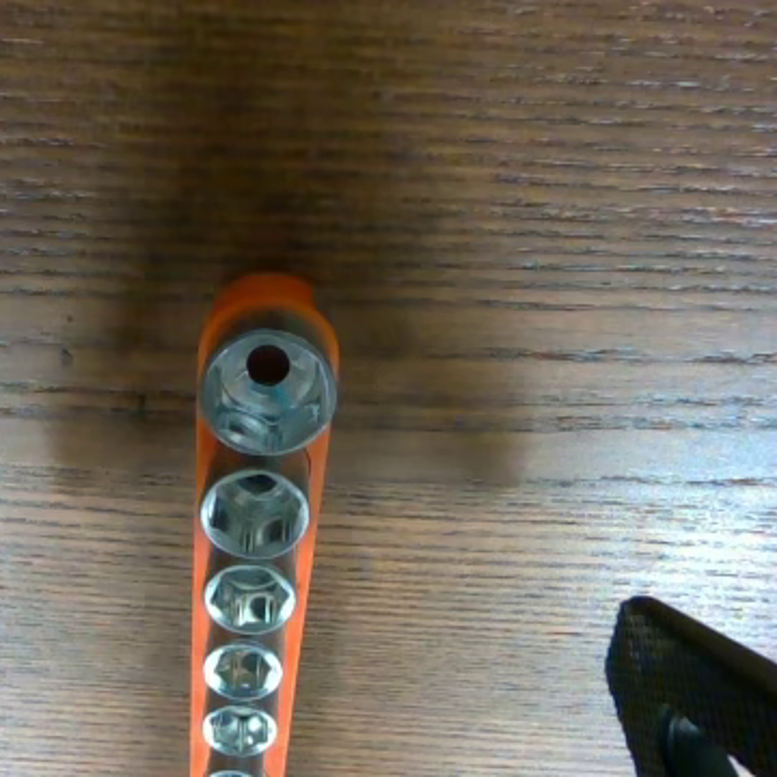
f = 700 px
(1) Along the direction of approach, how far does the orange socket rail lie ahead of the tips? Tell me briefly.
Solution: Something like 11 mm.
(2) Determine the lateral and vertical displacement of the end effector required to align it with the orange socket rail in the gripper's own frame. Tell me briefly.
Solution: Roughly 1 mm to the left and 44 mm up.
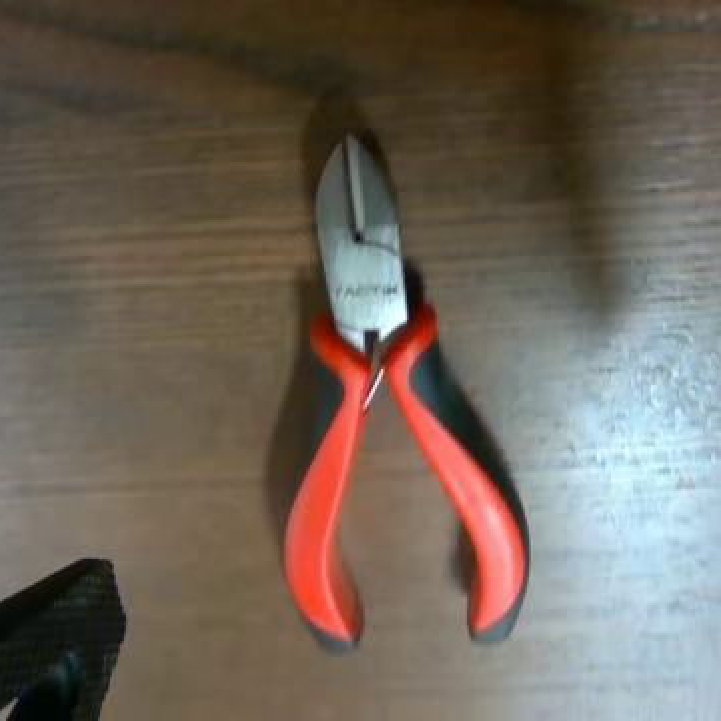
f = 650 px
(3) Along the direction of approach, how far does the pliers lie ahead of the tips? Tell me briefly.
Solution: Something like 29 mm.
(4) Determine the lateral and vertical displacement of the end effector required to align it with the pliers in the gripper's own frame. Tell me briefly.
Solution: Roughly 11 mm to the left and 28 mm up.
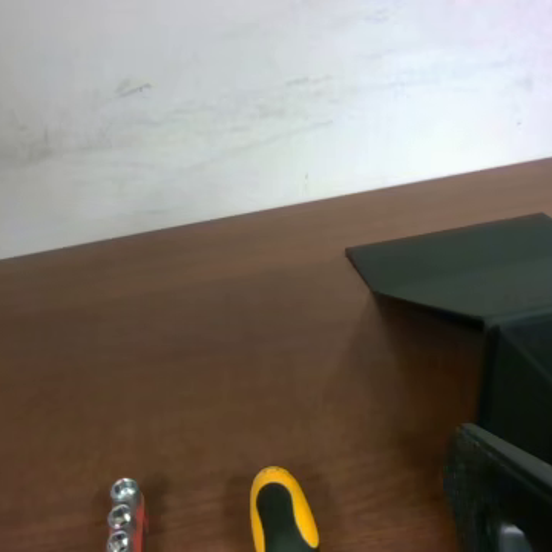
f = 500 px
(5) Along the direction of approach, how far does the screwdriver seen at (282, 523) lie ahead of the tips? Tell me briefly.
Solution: Something like 86 mm.
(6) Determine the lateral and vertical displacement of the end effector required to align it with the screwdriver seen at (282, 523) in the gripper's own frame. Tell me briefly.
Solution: Roughly 33 mm to the right and 132 mm down.
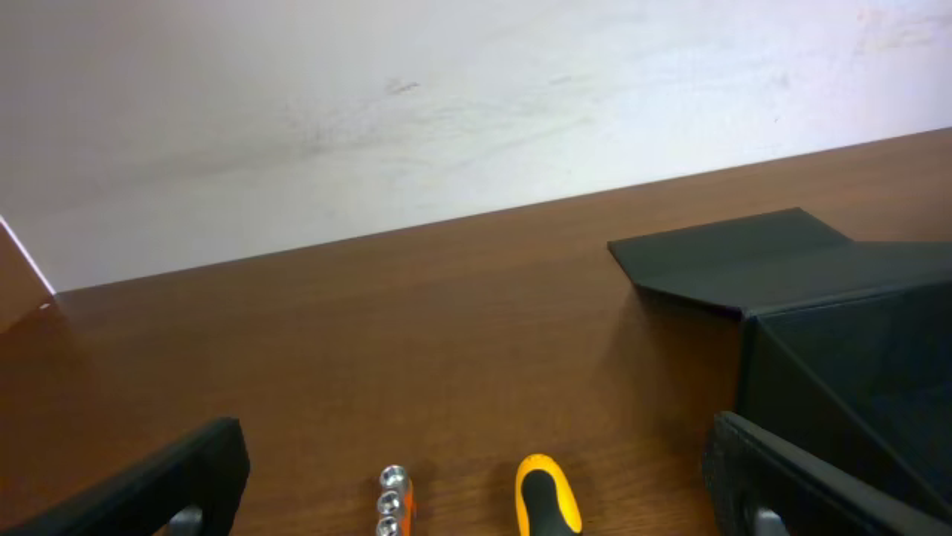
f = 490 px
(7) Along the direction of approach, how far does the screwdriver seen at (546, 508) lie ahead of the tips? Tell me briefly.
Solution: Something like 86 mm.
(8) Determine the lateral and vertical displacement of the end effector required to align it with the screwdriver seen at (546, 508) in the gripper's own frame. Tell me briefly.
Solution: Roughly 34 mm to the right and 132 mm down.
